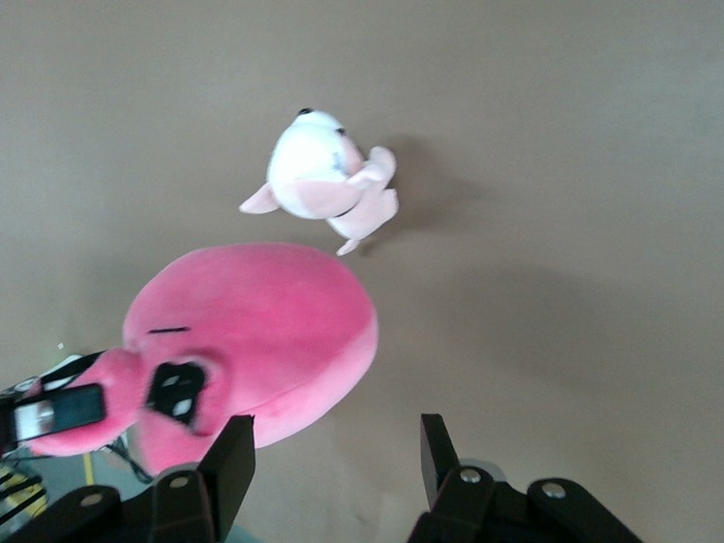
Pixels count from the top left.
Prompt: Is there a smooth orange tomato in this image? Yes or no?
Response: No.

Prompt: Is it more than 100 centimeters from the camera to point 432,97? Yes or no?
Response: No.

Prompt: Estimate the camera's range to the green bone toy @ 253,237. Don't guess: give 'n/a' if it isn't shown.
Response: n/a

